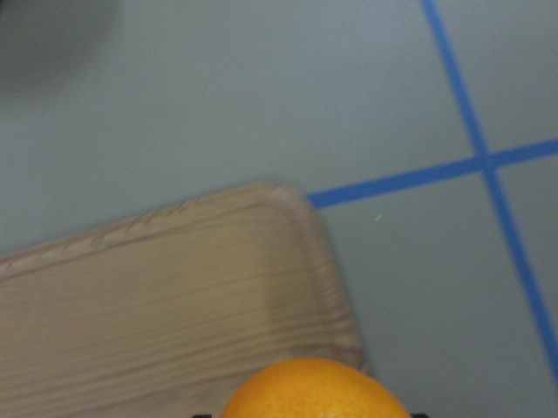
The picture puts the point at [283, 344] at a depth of 21.2 cm.
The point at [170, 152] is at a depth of 24.4 cm.
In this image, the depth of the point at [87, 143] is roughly 24.1 cm.
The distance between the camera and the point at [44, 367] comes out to 20.1 cm.
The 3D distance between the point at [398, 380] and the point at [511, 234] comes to 11.2 cm.
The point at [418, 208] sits 24.6 cm from the camera.
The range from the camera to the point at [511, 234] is 24.7 cm.
